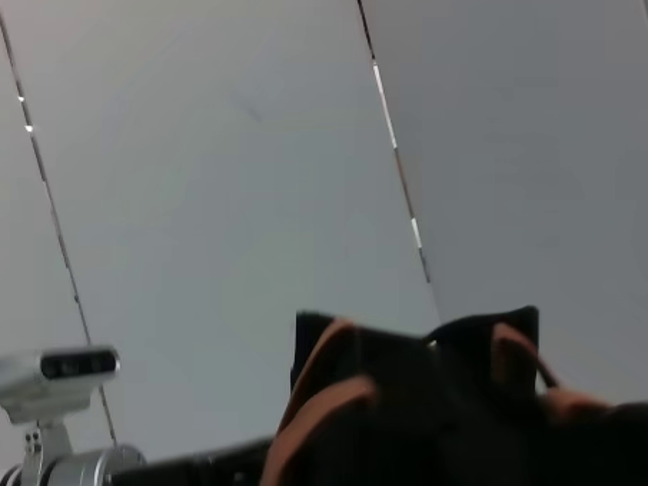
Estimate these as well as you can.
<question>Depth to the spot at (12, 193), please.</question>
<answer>85.9 centimetres.</answer>
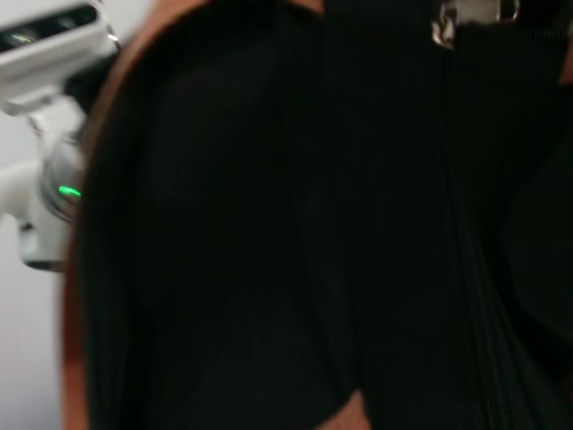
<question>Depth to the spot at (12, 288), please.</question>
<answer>64.0 centimetres.</answer>
